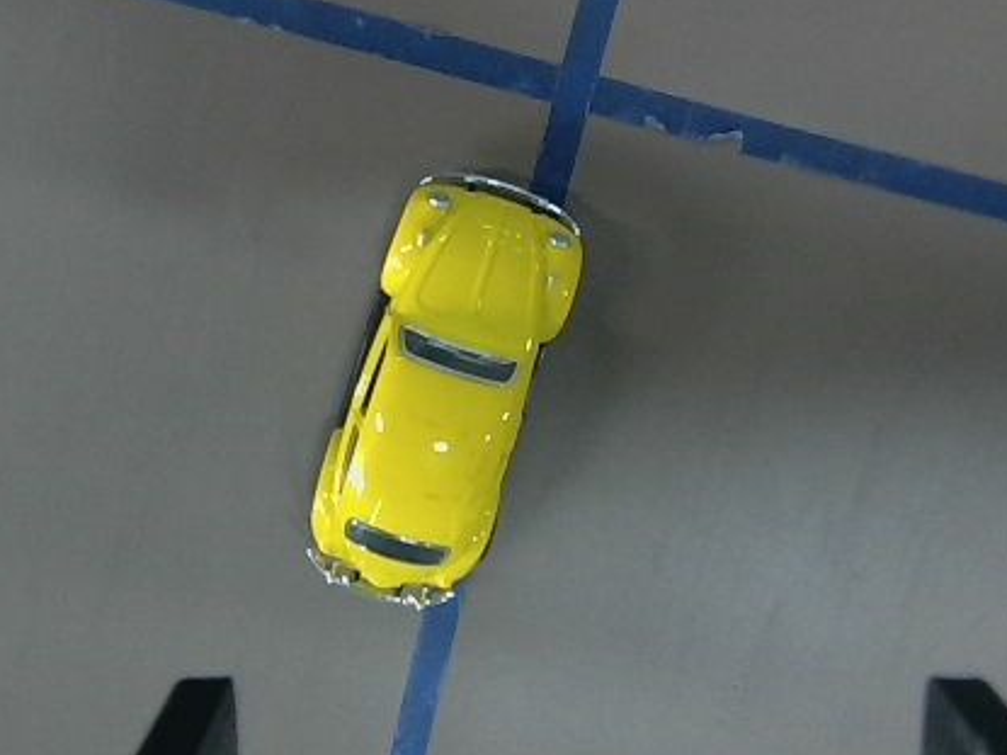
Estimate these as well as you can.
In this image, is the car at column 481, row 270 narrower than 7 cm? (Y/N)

Y

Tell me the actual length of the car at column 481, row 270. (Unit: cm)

around 10.4 cm

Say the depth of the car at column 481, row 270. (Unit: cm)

around 25.0 cm

